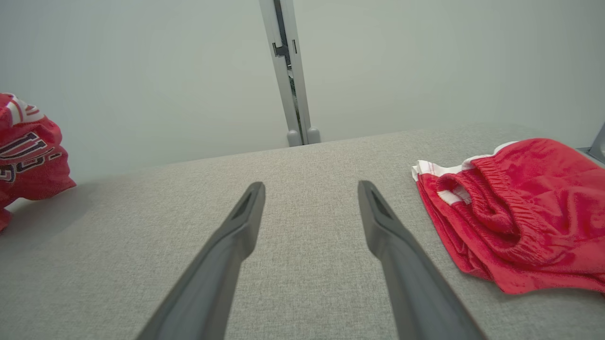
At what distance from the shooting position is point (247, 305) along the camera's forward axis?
0.192 m

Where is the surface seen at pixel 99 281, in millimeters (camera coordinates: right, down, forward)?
(-211, 117, 234)

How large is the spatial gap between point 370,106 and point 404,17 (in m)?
0.245

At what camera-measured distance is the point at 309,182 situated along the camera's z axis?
0.315 metres

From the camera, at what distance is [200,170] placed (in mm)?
402

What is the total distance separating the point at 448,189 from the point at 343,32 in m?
0.540

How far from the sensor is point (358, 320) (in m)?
0.172

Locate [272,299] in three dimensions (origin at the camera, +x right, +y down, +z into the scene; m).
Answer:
(-0.024, 0.108, 0.193)

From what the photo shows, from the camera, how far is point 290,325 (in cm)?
17.6

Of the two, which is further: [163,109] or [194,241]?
[163,109]

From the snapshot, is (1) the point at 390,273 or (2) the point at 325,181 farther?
(2) the point at 325,181

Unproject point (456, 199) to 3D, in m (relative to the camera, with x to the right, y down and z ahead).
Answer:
(0.157, 0.030, 0.233)

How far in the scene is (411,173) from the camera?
29.8 centimetres

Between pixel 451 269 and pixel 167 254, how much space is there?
27.5cm

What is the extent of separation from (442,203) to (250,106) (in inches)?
25.03

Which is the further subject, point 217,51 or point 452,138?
point 217,51

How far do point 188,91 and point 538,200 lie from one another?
80.7 centimetres

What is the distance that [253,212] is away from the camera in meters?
0.089

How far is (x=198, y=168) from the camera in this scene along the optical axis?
0.410 m

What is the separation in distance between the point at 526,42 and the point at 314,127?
25.13 inches

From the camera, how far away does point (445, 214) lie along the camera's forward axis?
8.54 inches

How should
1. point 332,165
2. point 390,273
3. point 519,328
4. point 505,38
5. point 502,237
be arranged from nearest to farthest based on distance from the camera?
point 390,273 → point 519,328 → point 502,237 → point 332,165 → point 505,38

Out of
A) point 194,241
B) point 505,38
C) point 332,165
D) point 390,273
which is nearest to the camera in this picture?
point 390,273
